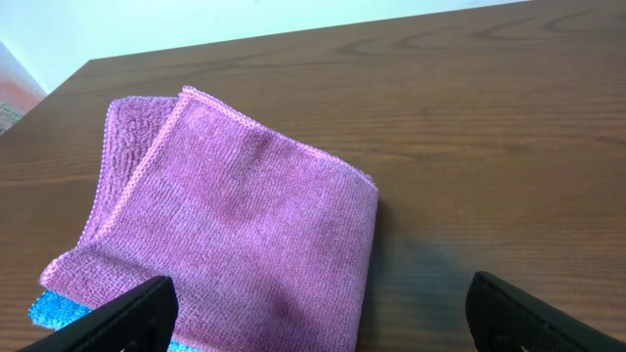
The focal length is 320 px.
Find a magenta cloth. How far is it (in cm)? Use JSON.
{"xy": [233, 210], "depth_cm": 17.3}
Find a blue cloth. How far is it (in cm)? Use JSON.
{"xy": [55, 311], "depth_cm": 16.9}
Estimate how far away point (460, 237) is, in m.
0.244
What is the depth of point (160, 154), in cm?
16.7
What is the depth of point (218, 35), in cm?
60.2
